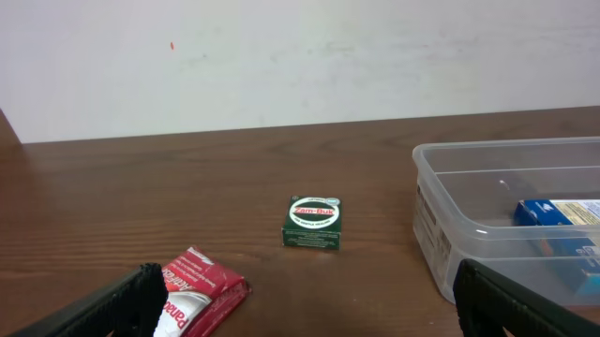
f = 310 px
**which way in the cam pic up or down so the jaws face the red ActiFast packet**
down

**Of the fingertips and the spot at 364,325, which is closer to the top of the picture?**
the fingertips

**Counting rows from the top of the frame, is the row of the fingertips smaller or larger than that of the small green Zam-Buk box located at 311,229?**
larger

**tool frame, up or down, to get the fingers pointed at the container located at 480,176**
down

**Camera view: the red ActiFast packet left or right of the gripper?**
left

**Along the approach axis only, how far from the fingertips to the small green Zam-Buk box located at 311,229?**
0.189 metres

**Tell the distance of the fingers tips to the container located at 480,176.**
0.300 metres

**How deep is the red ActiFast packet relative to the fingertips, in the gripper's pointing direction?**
0.109 metres

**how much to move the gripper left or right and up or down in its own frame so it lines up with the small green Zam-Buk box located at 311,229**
right by 0.010 metres; down by 0.126 metres

